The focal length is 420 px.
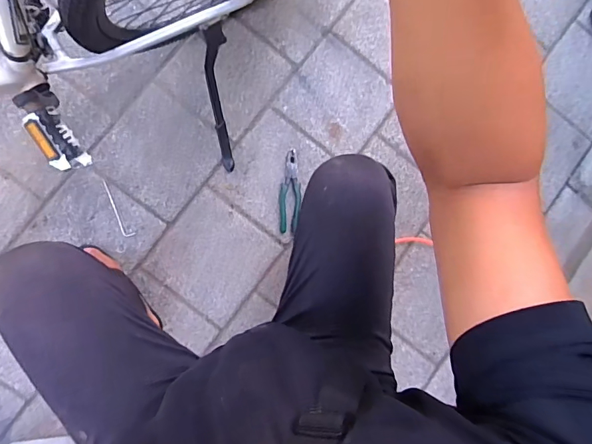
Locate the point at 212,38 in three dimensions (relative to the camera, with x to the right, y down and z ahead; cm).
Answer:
(-15.9, -34.8, 79.4)

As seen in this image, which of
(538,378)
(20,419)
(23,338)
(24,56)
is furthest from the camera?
(20,419)

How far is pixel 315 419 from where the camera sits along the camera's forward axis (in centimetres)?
28.6

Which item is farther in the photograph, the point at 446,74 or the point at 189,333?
the point at 189,333

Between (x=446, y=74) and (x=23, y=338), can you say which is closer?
(x=446, y=74)

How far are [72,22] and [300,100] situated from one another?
0.56m

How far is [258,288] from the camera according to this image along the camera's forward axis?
3.333ft

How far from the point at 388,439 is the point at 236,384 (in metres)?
0.17

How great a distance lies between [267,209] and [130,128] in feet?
1.23

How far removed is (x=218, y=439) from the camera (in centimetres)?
27.9

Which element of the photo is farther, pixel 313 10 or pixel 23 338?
pixel 313 10

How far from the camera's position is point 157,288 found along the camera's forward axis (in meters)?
0.99

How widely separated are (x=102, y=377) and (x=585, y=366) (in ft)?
1.64

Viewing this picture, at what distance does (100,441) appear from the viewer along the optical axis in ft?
1.70

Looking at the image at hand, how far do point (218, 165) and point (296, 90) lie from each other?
0.27m

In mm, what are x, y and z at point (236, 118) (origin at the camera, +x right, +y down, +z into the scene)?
(-146, -252, 1021)

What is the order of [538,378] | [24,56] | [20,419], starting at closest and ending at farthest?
[538,378] → [24,56] → [20,419]

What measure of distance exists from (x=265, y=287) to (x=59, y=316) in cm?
56.6

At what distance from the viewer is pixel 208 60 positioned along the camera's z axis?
82.3cm

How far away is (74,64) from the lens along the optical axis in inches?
27.55

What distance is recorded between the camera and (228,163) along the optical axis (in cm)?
100.7

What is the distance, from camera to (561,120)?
113.9 centimetres

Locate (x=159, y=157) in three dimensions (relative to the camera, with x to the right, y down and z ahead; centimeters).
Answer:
(-32.7, -15.5, 100.1)
